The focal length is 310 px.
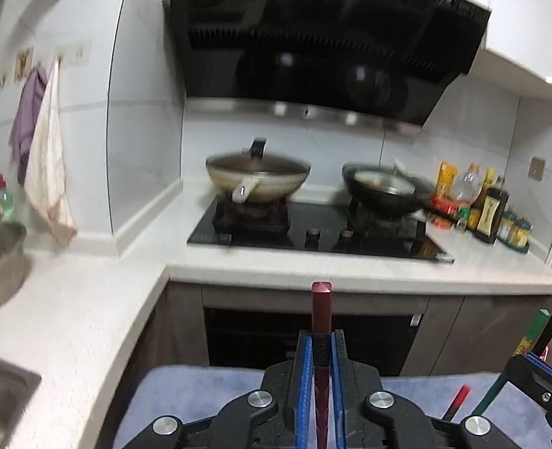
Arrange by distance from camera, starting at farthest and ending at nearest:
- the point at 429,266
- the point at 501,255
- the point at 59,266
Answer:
the point at 501,255
the point at 429,266
the point at 59,266

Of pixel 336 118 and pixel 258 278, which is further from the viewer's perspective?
pixel 336 118

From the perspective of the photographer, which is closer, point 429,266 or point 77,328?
point 77,328

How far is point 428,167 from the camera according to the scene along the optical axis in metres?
1.188

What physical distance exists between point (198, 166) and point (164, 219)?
35.7cm

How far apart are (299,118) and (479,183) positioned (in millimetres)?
789

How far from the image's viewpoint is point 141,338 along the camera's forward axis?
20.76 inches

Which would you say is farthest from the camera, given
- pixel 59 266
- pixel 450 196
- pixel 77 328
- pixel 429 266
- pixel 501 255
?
pixel 450 196

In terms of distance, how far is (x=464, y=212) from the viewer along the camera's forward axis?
3.521ft

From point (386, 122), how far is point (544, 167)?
708 mm

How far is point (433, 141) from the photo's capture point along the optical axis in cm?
115.1

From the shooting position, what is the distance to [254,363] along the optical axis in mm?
818

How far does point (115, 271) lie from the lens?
62.5 centimetres

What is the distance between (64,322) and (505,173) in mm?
1697

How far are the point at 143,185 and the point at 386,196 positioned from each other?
705mm

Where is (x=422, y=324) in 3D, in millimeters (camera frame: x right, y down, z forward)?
(413, 281, 774)

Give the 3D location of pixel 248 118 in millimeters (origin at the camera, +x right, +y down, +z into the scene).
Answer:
(-112, -403, 1135)

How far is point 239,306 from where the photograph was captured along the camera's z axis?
0.738 meters

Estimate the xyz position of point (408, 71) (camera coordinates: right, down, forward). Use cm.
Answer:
(41.3, -51.8, 86.8)

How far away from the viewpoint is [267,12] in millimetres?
713

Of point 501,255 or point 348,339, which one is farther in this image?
point 501,255

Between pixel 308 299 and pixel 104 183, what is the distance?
55.8cm

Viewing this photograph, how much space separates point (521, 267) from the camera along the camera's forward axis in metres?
0.818
